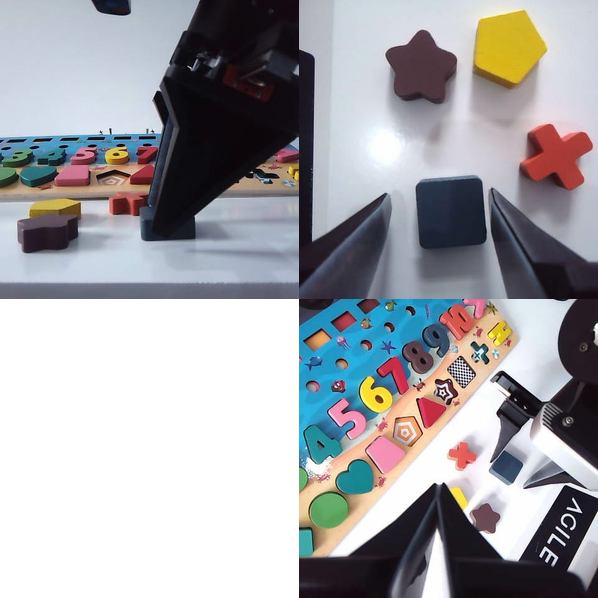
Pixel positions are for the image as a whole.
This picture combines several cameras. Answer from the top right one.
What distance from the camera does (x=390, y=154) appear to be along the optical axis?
0.152 metres

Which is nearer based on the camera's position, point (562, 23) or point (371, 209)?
point (371, 209)

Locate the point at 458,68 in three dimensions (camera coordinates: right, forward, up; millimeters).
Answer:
(6, 152, 44)

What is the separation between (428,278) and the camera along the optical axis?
15.3 cm

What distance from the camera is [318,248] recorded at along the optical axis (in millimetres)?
68

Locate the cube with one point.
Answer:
(451, 211)

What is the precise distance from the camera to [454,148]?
0.152 m

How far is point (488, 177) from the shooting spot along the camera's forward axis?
0.152 meters

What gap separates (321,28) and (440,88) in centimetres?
7.4

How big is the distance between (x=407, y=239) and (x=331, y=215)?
41 mm

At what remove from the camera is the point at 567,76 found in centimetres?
15.2

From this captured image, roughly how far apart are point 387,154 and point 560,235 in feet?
0.340

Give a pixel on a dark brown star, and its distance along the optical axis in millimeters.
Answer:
[422, 65], 140 millimeters

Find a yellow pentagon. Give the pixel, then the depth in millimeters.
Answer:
(508, 46), 140 millimeters

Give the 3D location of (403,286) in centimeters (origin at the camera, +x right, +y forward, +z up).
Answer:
(-2.4, 15.2, -7.2)

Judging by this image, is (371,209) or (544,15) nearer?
(371,209)

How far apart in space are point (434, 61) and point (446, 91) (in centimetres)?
1.8

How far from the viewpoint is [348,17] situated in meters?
0.153

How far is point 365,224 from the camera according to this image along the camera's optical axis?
86 mm
